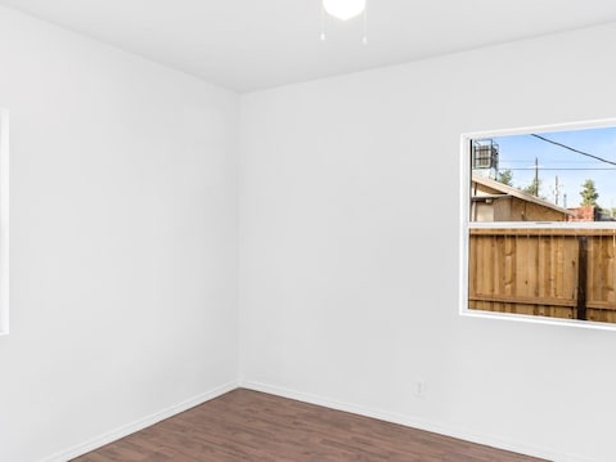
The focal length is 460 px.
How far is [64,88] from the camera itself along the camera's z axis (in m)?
3.02

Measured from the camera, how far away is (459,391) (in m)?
3.13

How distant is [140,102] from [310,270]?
1.82 m

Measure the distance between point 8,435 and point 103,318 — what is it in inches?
31.9

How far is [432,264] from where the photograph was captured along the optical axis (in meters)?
3.25

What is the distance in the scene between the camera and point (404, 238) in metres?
3.38

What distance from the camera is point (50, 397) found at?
2.94 metres

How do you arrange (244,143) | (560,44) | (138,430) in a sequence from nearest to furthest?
(560,44) < (138,430) < (244,143)

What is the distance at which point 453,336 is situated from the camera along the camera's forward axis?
3.16 metres

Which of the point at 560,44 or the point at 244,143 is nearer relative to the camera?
the point at 560,44

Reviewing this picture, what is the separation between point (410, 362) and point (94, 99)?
112 inches

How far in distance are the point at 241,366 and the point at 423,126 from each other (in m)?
2.69

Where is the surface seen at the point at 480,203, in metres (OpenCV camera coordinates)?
(1.23, -0.19, 3.18)

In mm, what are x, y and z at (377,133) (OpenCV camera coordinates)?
(541, -756, 3509)

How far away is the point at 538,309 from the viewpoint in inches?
118

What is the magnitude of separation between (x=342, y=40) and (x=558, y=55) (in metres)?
1.38

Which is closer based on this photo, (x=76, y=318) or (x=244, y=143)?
(x=76, y=318)

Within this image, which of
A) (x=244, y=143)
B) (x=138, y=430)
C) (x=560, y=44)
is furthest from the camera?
(x=244, y=143)

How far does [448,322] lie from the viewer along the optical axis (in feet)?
10.4

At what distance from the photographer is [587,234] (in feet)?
9.23

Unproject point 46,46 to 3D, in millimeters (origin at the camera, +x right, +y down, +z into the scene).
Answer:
(-1565, -1111, 2920)

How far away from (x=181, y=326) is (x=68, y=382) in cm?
94
